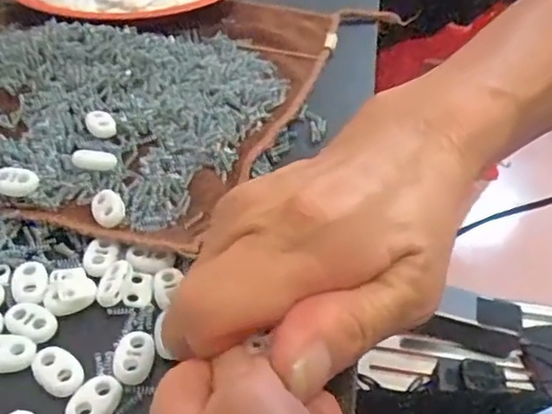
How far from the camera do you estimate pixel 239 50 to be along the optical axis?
0.411 meters

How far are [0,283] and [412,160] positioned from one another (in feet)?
0.601

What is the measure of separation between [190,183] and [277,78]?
11.7cm

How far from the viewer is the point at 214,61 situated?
38.9 centimetres

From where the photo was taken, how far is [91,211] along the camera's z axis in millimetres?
281

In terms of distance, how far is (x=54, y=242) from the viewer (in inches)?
10.74

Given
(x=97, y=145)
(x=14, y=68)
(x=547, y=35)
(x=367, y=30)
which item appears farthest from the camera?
(x=367, y=30)

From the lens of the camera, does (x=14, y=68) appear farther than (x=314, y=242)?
Yes

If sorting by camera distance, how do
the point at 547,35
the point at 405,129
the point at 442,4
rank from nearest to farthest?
the point at 405,129
the point at 547,35
the point at 442,4

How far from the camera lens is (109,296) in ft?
0.804

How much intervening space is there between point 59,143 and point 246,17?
193 millimetres

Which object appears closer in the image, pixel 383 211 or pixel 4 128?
pixel 383 211

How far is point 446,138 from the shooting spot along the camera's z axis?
215mm

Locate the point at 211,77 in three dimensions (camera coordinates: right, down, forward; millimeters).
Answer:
(-42, -83, 374)

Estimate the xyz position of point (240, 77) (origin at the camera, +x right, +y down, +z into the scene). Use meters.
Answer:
(-0.023, -0.084, 0.379)

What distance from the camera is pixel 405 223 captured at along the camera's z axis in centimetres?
17.7

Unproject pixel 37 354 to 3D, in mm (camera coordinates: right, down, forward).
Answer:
(-94, 58, 225)

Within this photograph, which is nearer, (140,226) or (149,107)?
(140,226)

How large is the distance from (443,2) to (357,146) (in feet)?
3.645

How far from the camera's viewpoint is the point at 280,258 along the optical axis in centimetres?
16.0

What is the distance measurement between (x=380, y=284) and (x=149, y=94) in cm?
23.8

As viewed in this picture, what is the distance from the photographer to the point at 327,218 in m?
0.162

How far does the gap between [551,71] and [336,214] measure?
0.139 meters
